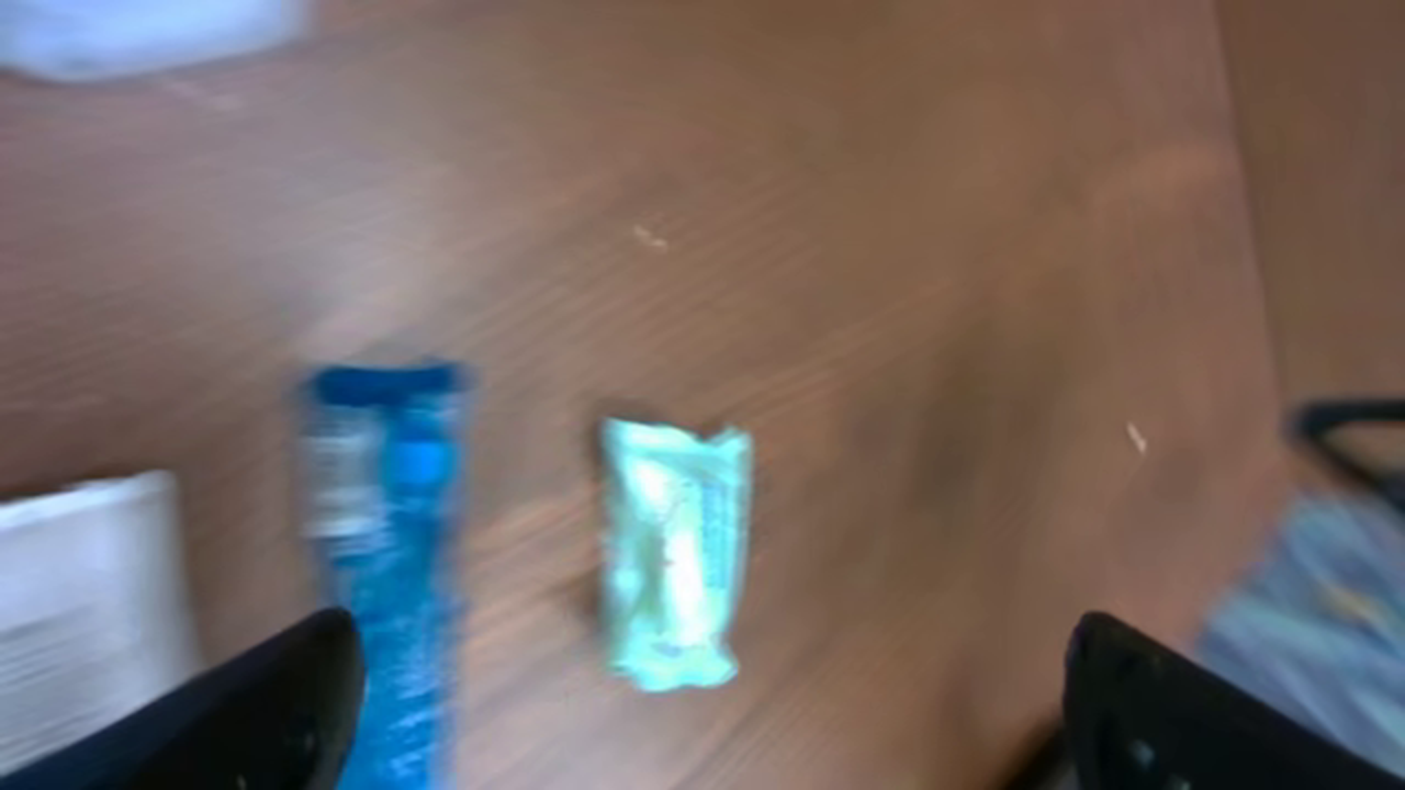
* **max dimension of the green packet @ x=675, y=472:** 14 cm.
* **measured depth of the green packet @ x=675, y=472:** 36 cm.
